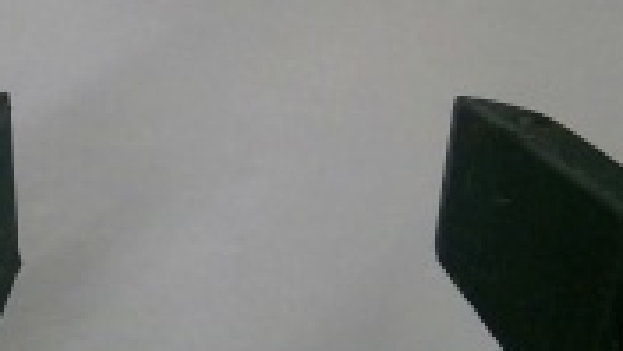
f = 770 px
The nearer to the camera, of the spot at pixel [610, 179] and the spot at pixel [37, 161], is the spot at pixel [610, 179].
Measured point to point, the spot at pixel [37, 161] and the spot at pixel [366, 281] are eight centimetres apart.
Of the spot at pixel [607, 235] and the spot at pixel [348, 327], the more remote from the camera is the spot at pixel [348, 327].
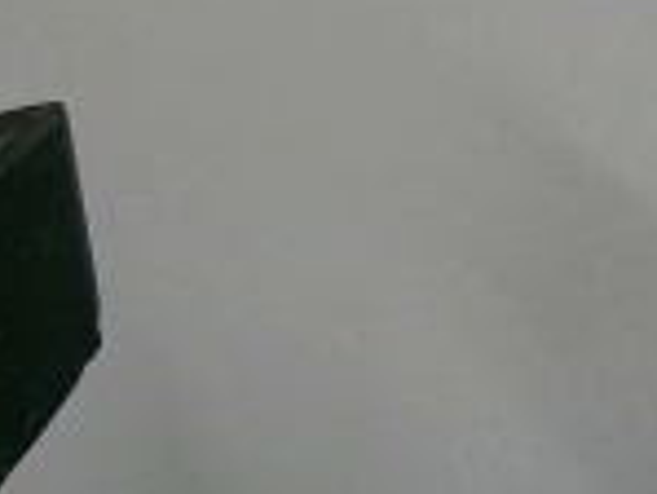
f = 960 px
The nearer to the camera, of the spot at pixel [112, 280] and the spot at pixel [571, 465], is the spot at pixel [571, 465].
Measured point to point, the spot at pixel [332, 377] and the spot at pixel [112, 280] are five centimetres apart.
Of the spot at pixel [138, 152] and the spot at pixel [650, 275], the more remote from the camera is the spot at pixel [138, 152].
